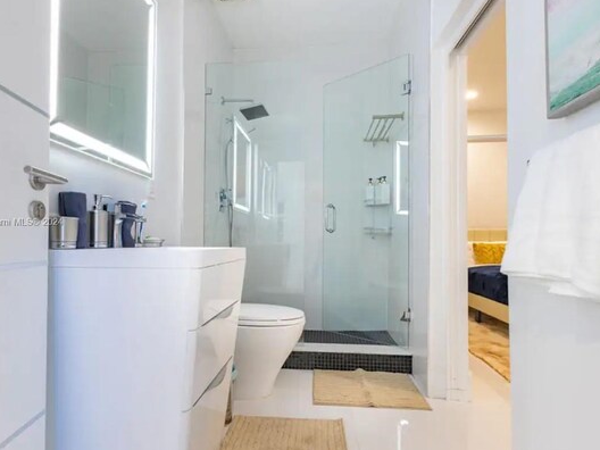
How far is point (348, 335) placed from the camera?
279cm

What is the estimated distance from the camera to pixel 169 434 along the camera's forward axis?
925 millimetres

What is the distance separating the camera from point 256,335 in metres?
1.87

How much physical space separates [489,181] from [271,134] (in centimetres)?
293

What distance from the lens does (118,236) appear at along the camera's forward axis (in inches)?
53.9

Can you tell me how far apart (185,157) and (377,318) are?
1864 millimetres

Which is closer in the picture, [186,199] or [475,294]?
[186,199]

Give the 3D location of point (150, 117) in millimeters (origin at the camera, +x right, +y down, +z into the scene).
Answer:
(-793, -570, 1899)

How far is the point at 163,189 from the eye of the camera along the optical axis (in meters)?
2.01

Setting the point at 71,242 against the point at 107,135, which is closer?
the point at 71,242

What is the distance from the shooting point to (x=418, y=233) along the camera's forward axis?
2278 mm

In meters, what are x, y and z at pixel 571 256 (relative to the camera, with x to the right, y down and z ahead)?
(0.51, 0.06, 0.71)

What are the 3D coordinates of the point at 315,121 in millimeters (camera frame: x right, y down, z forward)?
(132, -916, 3209)

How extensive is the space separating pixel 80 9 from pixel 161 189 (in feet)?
2.96

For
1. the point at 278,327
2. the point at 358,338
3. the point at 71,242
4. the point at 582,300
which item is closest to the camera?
the point at 582,300

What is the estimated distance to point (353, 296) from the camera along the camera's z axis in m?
3.00

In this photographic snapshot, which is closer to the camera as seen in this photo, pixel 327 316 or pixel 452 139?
pixel 452 139

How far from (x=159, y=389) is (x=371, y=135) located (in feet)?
8.28

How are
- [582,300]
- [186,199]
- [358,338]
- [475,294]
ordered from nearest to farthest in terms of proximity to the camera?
[582,300], [186,199], [358,338], [475,294]

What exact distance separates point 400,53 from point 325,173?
1.07 m

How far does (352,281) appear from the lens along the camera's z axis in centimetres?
302

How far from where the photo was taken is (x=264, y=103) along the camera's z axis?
3.10 metres

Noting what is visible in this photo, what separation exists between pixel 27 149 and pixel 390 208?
2.49 meters
